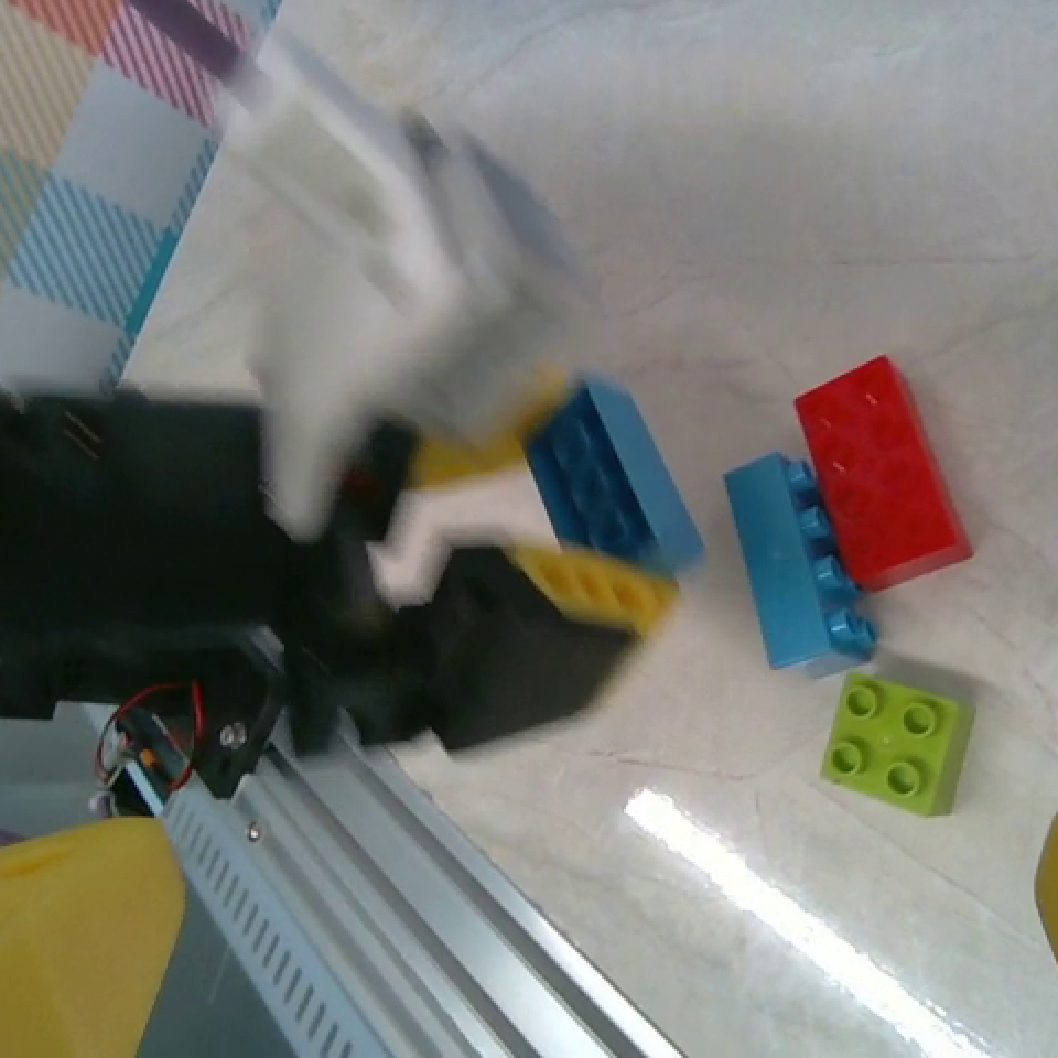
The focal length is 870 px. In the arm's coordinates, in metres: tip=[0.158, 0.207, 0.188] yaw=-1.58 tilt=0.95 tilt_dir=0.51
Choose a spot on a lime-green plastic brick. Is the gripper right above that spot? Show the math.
Lime-green plastic brick: pixel (898, 739)
Going straight down, the gripper lands at: (986, 834)
Offset right in the picture ~ -0.014 m
Offset up in the picture ~ 0.025 m
Picture right, in the arm's axes = (cos(yaw), sin(yaw)) = (cos(-1.58), sin(-1.58)) = (-0.009, -1.000)
Picture up, in the arm's axes = (-sin(yaw), cos(yaw)) = (1.000, -0.009)
Move = offset right * picture right + offset up * picture up = -0.014 * (-0.009, -1.000) + 0.025 * (1.000, -0.009) = (0.025, 0.014) m
Target = tip + move = (0.158, 0.207) + (0.025, 0.014) = (0.183, 0.221) m
Distance to move = sqrt(0.025**2 + 0.014**2) = 0.029 m
Lined up (within 0.02 m)? 0.029 >= 0.02, so no
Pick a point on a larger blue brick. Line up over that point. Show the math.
Larger blue brick: pixel (609, 490)
Going straight down, the gripper lands at: (986, 834)
Offset right in the picture ~ -0.065 m
Offset up in the picture ~ 0.089 m
Picture right, in the arm's axes = (cos(yaw), sin(yaw)) = (cos(-1.58), sin(-1.58)) = (-0.009, -1.000)
Picture up, in the arm's axes = (-sin(yaw), cos(yaw)) = (1.000, -0.009)
Move = offset right * picture right + offset up * picture up = -0.065 * (-0.009, -1.000) + 0.089 * (1.000, -0.009) = (0.090, 0.064) m
Target = tip + move = (0.158, 0.207) + (0.090, 0.064) = (0.248, 0.271) m
Distance to move = sqrt(0.090**2 + 0.064**2) = 0.110 m
Already lined up (within 0.02 m)? 0.110 >= 0.02, so no
